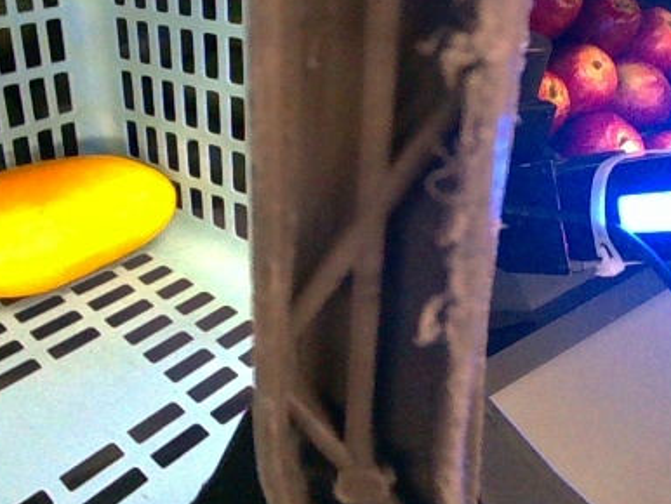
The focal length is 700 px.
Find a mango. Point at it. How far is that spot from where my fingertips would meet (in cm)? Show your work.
Where the fingertips would meet: at (349, 309), depth ≈ 10.2 cm
Mango: at (33, 226), depth ≈ 30.4 cm
Forward = object depth - fingertip depth = 30.4 - 10.2 = 20.2 cm
Right of the fingertips ≈ -11.8 cm
Down from the fingertips ≈ 0.0 cm
Distance = √(forward² + right² + down²) = √(20.2² + (-11.8)² + 0.0²) = 23.4 cm
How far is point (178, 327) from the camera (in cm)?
29.8
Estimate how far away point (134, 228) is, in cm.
32.7
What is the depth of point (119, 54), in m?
0.337
